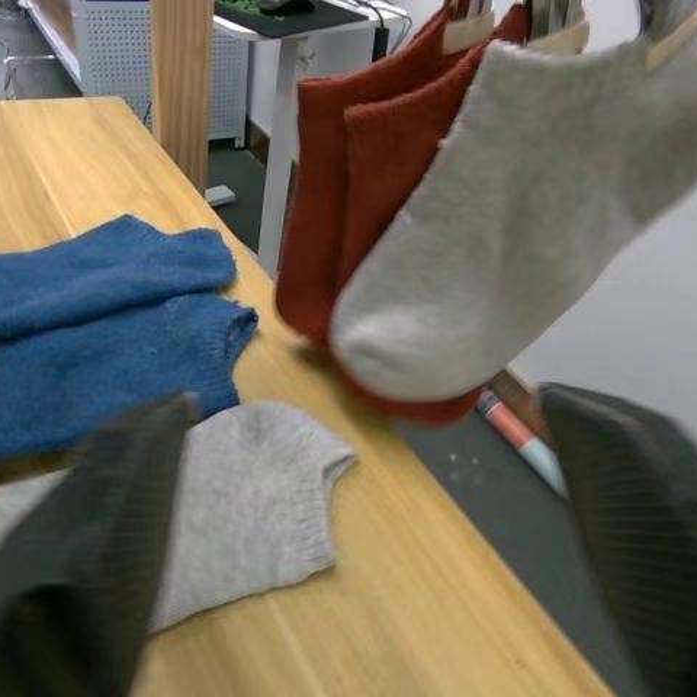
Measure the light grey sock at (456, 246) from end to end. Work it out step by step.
Physical span ≈ 16.8 cm
Edges: (339, 360), (643, 67)
Apparent span = sqrt((643 - 339)^2 + (360 - 67)^2) = 422 px
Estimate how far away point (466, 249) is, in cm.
23.1
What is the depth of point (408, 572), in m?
0.261
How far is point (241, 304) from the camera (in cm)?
36.2
